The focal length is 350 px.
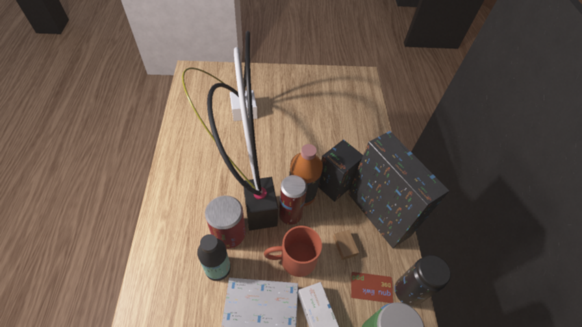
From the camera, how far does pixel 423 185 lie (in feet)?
2.077

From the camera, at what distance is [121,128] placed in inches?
78.42

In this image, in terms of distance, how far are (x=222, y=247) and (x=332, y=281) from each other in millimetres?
246

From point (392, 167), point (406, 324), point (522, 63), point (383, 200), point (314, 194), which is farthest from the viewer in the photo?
point (522, 63)

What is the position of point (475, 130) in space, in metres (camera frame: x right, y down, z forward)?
(0.552, -0.100, 1.055)

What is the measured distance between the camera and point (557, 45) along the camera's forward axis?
2.479 ft

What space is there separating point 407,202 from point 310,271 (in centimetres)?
24.2

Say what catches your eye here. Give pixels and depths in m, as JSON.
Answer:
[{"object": "bottle", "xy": [214, 257], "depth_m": 0.631}, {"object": "jar", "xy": [422, 280], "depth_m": 0.610}, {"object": "can", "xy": [226, 220], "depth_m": 0.677}, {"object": "block", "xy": [345, 244], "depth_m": 0.758}]

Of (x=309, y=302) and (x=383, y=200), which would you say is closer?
(x=309, y=302)

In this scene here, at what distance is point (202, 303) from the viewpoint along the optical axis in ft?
2.274

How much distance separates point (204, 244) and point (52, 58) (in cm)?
232.9

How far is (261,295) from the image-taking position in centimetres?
68.5

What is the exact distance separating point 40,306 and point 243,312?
4.114 feet

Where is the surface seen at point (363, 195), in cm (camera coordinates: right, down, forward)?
(16.3, 7.2, 79.2)

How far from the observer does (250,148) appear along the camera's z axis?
676 mm

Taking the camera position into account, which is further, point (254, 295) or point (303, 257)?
point (303, 257)

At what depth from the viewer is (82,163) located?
1.845 metres

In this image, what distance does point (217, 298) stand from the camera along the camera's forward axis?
0.700m
